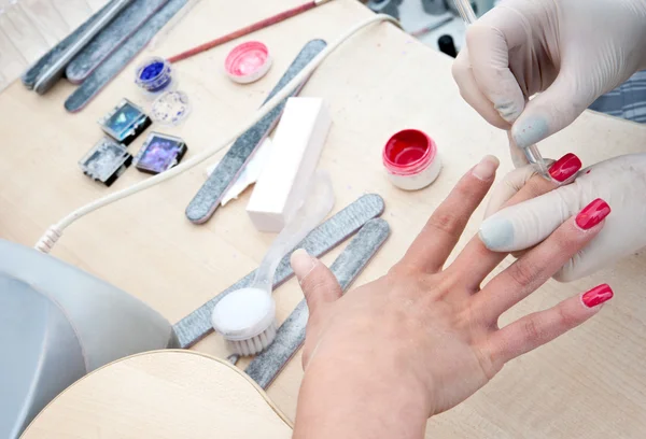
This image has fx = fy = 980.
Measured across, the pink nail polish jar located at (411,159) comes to 0.036 meters.
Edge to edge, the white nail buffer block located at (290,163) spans 0.028 meters.
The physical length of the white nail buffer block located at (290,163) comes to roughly 0.088 meters.
